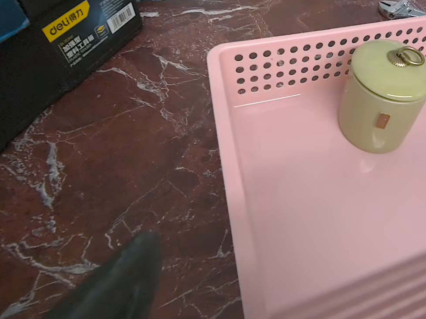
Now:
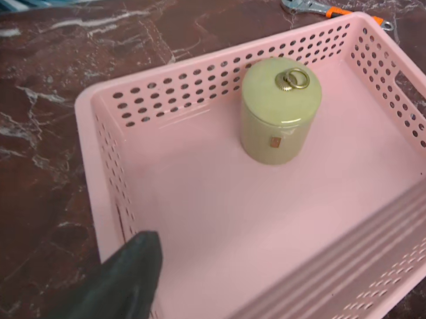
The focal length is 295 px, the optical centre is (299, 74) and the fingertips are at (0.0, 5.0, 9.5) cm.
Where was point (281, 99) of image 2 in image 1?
[394, 73]
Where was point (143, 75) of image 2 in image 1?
[262, 41]
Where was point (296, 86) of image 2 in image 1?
[411, 62]
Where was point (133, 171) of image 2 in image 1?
[240, 135]
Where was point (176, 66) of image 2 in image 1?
[290, 37]
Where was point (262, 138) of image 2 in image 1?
[367, 117]
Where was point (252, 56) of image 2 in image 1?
[358, 40]
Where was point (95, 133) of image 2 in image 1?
[223, 86]
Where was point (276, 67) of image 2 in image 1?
[387, 46]
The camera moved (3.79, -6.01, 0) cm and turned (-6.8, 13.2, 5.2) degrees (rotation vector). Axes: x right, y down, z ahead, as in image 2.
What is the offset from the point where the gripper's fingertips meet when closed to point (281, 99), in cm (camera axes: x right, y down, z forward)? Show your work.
Same point in image 1: (394, 73)
Lens distortion: small
With the camera's turn undone = (394, 73) rotated by (6.8, -13.2, -5.2) degrees = (321, 33)
Disparity in y = 33 − 99 = -66 px
Pixels from centre = 33 − 74 = -41 px
Depth = (focal length × move down − pixels from centre × move ahead) / disparity = (295 × (-6.01) − (-41) × 0) / (-66) = (-1772.95 − 0) / (-66) = -1772.95 / (-66) = 26.9 cm
Right of the camera ≈ -1.6 cm
Down from the camera ≈ 2.1 cm
From the fingertips = (right, down, depth) − fingertips = (-1.6, 2.1, 26.9) − (0.0, 5.0, 9.5) = (-1.6, -2.9, 17.4) cm
Between the fingers? no
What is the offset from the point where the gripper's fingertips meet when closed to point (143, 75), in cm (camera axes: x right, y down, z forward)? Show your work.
Same point in image 1: (262, 41)
Lens distortion: small
With the camera's turn undone = (262, 41) rotated by (6.8, -13.2, -5.2) degrees = (183, 9)
Disparity in y = 9 − 75 = -66 px
Pixels from centre = 9 − 74 = -65 px
Depth = (focal length × move down − pixels from centre × move ahead) / disparity = (295 × (-6.01) − (-65) × 0) / (-66) = (-1772.95 − 0) / (-66) = -1772.95 / (-66) = 26.9 cm
Right of the camera = (x − centre x) × depth / focal length = (143 − 299) × 26.9 / 295 = -14.2 cm
Down from the camera = (y − centre y) × depth / focal length = (75 − 74) × 26.9 / 295 = 0.1 cm
From the fingertips = (right, down, depth) − fingertips = (-14.2, 0.1, 26.9) − (0.0, 5.0, 9.5) = (-14.2, -4.9, 17.4) cm
Between the fingers? no
